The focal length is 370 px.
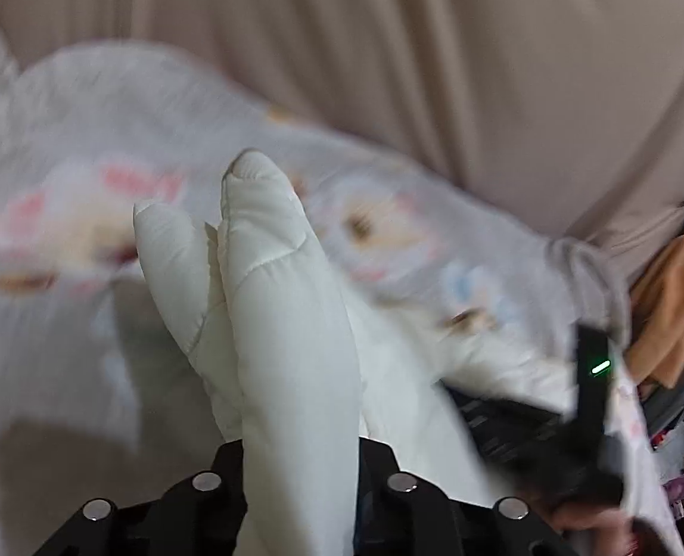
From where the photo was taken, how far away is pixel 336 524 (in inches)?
2.52

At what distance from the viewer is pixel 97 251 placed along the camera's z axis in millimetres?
248

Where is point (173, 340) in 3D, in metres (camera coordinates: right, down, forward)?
(-0.113, 0.040, 0.227)

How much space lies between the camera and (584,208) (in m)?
0.670

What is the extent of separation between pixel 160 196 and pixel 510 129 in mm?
536

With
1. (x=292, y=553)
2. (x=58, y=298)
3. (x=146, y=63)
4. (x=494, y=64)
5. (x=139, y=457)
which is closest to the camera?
(x=292, y=553)

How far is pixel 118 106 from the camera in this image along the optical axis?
343 mm

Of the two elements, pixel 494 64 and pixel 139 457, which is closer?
pixel 139 457

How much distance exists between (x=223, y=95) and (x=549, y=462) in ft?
1.759

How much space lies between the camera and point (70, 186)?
0.269 meters

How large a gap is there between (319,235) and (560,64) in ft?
1.582

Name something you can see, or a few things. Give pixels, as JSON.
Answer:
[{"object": "orange cloth", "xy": [674, 299]}]

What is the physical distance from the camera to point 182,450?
0.176m

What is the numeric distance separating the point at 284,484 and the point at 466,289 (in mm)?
448

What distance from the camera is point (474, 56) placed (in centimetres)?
44.5

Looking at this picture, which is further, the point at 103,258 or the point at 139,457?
the point at 103,258

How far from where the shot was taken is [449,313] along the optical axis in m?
0.432

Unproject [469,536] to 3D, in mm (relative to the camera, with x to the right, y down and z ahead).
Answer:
(28, 52, 60)
